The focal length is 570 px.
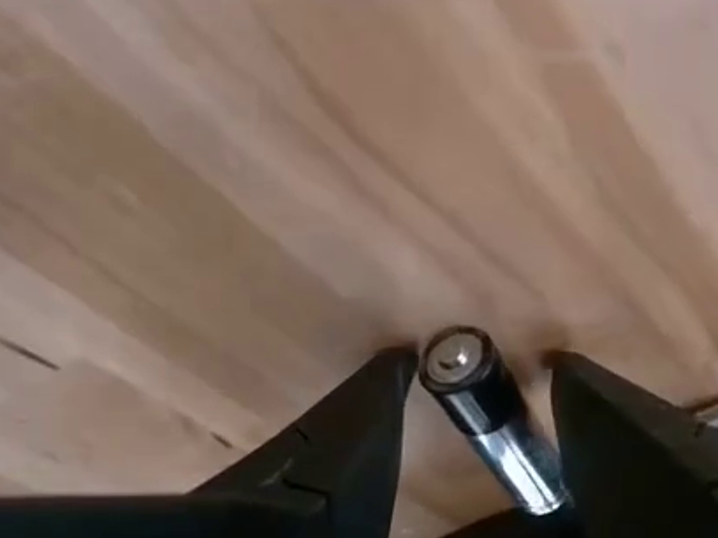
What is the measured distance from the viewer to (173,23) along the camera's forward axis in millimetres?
68

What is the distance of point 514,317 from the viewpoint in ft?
0.31

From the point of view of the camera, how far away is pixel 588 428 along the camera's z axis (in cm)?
8.2

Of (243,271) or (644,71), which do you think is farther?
(243,271)

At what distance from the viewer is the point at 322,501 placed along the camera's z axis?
0.189ft

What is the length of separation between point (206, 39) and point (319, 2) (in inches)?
0.54

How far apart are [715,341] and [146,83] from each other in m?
0.10

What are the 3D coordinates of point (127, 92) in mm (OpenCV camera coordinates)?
(-27, -21, 73)

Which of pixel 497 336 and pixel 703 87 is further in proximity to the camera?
pixel 497 336

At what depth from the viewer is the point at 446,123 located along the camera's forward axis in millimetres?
74

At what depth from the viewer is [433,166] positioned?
77 mm

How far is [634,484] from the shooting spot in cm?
6.8

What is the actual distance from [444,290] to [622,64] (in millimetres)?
41

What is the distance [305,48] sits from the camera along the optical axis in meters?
0.07

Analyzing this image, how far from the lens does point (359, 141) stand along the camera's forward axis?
0.248 ft

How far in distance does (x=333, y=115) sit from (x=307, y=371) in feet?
0.16

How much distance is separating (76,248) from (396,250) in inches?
1.80

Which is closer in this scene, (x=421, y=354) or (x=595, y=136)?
(x=595, y=136)

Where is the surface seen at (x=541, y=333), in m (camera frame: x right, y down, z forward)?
(0.032, 0.011, 0.096)

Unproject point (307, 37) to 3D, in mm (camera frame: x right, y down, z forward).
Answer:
(-6, -27, 68)

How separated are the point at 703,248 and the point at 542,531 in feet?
0.25
